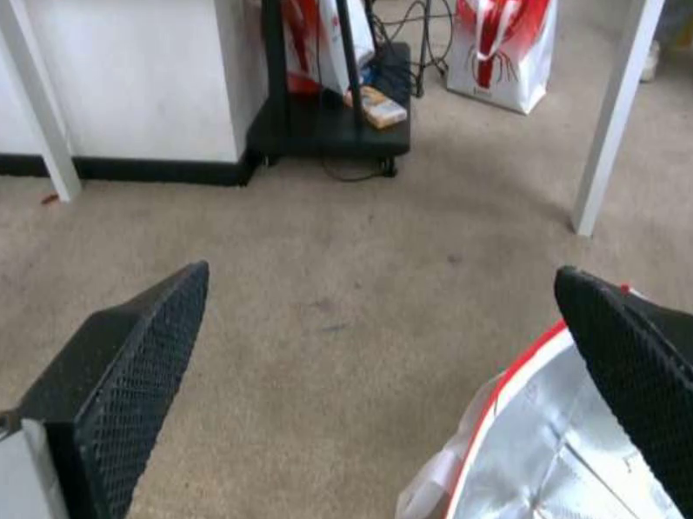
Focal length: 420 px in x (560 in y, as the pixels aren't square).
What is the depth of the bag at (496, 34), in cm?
129.0
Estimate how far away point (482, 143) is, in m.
1.193
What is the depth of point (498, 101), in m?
1.346
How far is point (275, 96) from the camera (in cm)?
105.8
